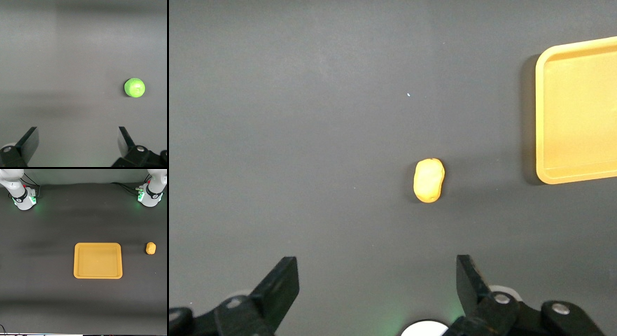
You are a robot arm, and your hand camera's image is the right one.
<question>Give me the width of the potato @ x=428, y=181, please. I need it in centimeters. Round it. Answer in JSON.</question>
<answer>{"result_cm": 6}</answer>
<question>How much distance separates the camera from the potato @ x=428, y=181 in centimeters? Round it. Answer in JSON.</question>
<answer>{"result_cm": 54}</answer>
<question>What is the real-world size of the potato @ x=428, y=181 at its longest in centimeters? Round it. Answer in JSON.</question>
<answer>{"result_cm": 9}</answer>
